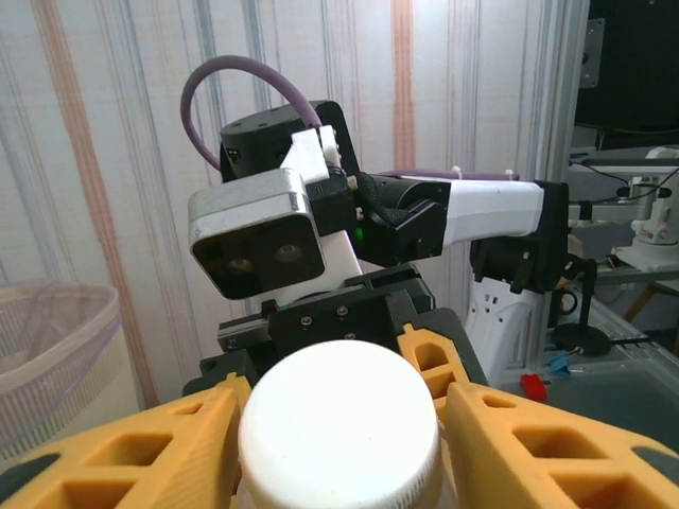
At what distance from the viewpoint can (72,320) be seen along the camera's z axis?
634mm

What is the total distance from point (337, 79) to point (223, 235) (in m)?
0.588

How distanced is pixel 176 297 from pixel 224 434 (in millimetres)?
733

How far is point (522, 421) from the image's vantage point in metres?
0.071

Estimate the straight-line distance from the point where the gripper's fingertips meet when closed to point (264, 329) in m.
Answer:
0.097

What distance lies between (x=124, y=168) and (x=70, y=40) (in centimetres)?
19.7

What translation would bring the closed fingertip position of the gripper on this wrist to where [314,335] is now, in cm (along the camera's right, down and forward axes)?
(-1.0, 0.2, 8.5)

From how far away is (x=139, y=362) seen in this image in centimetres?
80.5

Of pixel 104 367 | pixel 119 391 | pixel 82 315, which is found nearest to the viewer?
pixel 104 367

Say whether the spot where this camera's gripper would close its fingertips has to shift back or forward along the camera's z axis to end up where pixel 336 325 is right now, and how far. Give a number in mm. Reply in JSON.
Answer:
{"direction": "forward", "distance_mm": 83}

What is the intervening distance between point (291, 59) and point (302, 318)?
1.879 feet

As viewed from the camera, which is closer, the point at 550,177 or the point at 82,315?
the point at 82,315

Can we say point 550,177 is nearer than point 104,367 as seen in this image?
No

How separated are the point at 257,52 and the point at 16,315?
0.548 metres

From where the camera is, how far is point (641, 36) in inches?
28.31

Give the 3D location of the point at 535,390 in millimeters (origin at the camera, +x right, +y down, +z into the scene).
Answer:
(360, 250, 738)

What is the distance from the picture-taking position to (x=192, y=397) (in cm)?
8.5

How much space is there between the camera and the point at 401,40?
64.0 centimetres

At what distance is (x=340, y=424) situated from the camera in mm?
78

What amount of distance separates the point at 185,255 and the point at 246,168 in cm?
56.9

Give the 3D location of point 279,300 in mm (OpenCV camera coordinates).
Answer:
(-26, 23, 194)

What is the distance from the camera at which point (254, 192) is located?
5.47 inches

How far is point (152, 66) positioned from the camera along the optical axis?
0.634 m

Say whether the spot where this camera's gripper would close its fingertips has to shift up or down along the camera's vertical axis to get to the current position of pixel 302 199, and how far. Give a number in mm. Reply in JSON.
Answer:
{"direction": "up", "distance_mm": 51}

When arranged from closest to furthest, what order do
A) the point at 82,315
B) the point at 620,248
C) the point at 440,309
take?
the point at 440,309, the point at 82,315, the point at 620,248

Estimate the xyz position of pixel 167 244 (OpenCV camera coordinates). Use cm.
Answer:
(-29.7, -1.3, 72.9)

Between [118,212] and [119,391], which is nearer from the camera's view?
[119,391]
